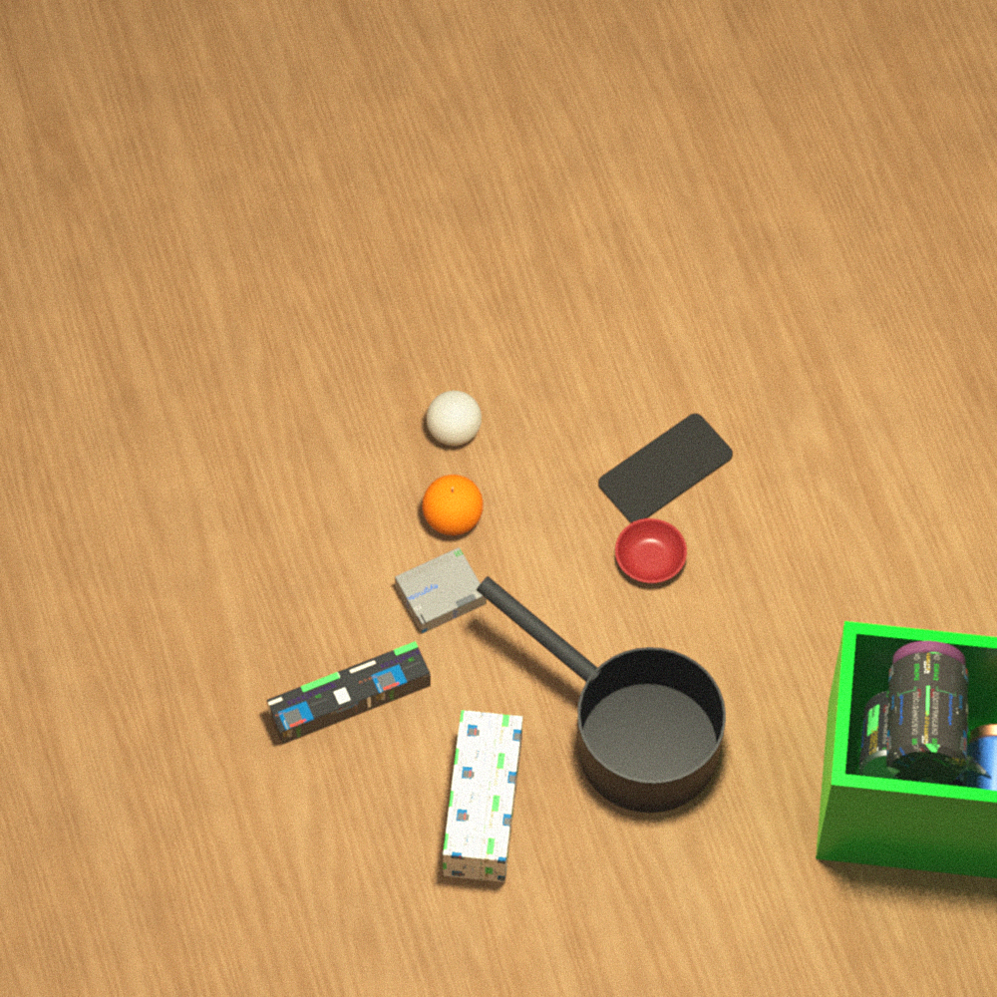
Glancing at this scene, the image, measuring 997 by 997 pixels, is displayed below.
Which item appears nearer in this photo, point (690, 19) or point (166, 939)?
point (166, 939)

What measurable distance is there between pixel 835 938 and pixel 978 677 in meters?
0.339

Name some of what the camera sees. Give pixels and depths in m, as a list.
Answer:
- jar (927, 713): 4.153 m

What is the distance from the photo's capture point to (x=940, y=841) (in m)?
4.251

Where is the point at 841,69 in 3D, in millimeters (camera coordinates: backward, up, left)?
(-4835, 550, -440)

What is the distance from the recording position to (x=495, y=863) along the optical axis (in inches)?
168.35

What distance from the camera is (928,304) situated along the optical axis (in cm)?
467.6

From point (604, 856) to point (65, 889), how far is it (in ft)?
2.032

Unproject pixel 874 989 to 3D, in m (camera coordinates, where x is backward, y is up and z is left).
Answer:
(-4.267, -0.555, -0.426)

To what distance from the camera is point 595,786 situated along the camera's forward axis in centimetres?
436.5

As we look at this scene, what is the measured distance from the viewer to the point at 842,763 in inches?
163.57

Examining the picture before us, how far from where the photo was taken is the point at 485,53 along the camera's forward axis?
15.892 ft

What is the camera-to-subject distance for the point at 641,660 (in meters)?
4.378

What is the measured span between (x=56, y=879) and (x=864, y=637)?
3.163 ft

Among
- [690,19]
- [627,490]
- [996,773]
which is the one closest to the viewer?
[996,773]

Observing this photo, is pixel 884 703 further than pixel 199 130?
No

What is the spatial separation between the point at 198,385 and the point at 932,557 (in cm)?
91.7

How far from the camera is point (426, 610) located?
4.451 meters
